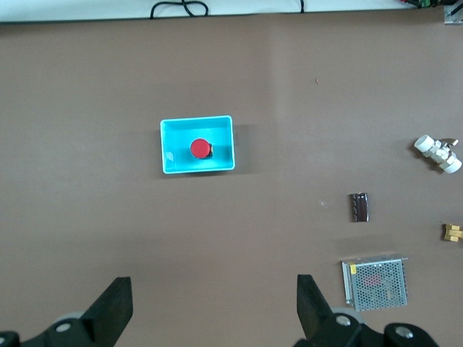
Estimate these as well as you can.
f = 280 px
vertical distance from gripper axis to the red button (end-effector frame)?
0.084 metres up in the tool frame.
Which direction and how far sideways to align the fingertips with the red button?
Something like 0.056 metres left.
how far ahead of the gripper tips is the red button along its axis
0.392 metres forward.
